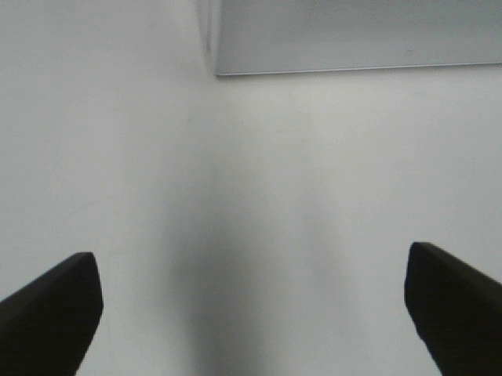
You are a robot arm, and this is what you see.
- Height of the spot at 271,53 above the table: 0.061 metres
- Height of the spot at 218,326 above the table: 0.000 metres
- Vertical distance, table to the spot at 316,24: 0.096 metres
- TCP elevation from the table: 0.205 metres
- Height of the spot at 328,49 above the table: 0.060 metres
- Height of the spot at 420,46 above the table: 0.057 metres
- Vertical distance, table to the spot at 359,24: 0.093 metres
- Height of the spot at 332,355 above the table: 0.000 metres
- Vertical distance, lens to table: 0.329 metres
